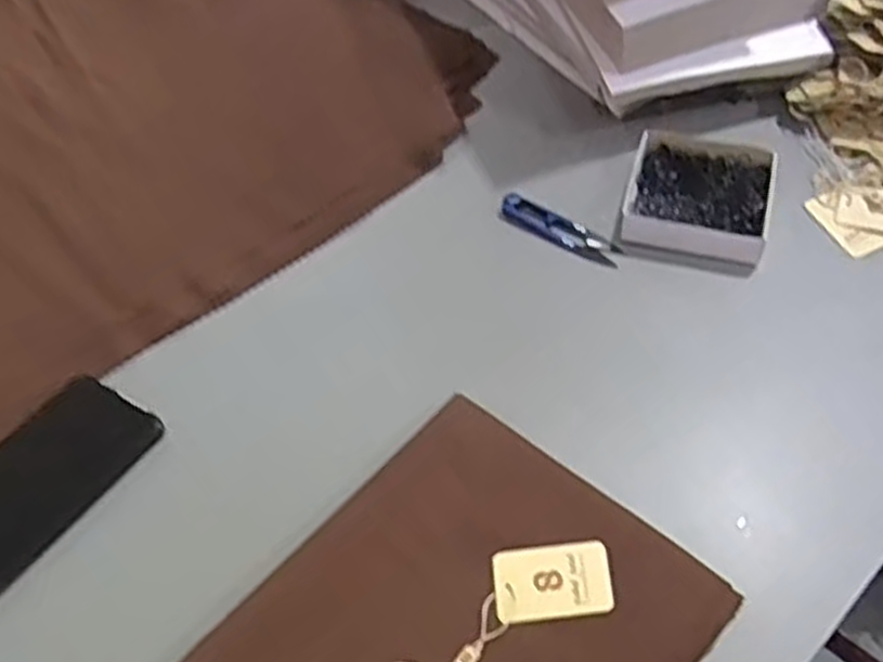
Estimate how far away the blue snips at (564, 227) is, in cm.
65.0
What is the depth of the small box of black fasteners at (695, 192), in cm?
66.2
